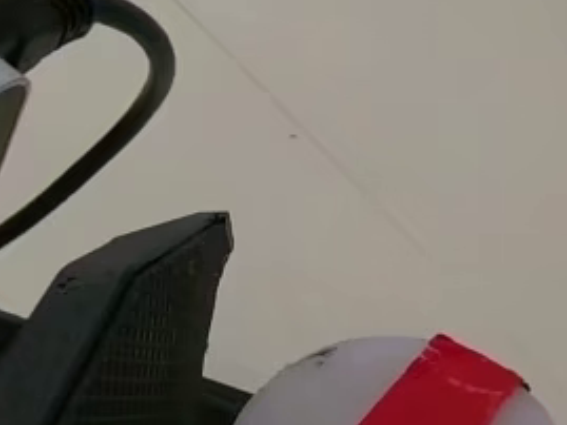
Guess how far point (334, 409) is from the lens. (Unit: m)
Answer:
0.094m
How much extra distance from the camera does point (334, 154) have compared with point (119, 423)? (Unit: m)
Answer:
0.356m
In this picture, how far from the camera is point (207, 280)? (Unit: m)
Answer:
0.091m
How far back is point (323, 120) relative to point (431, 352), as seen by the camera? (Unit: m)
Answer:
0.353m
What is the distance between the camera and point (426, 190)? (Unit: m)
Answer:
0.410m
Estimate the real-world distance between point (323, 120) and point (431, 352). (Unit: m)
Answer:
0.359m
